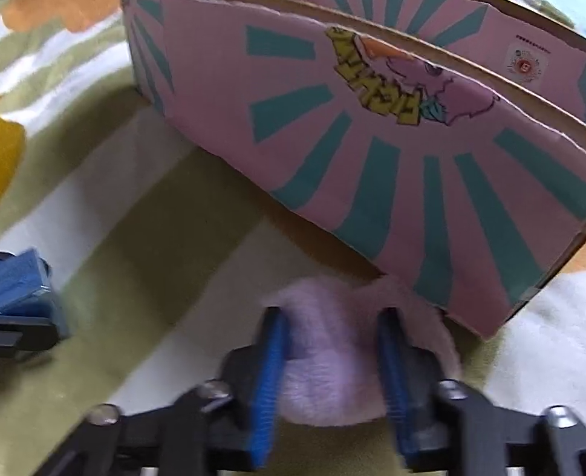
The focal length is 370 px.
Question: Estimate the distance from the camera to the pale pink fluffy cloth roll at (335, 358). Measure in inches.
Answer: about 4.6 inches

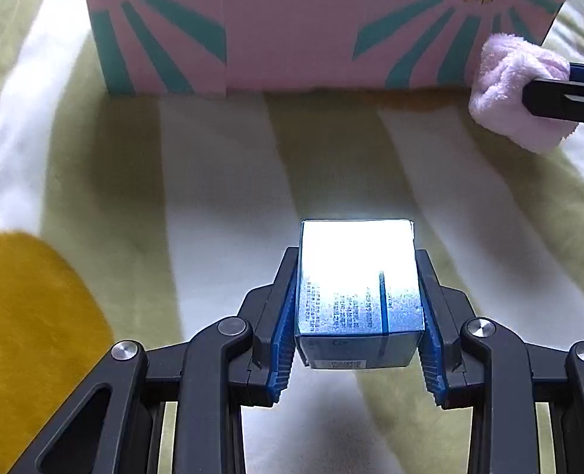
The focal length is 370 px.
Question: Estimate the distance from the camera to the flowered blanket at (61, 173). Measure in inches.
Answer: about 6.9 inches

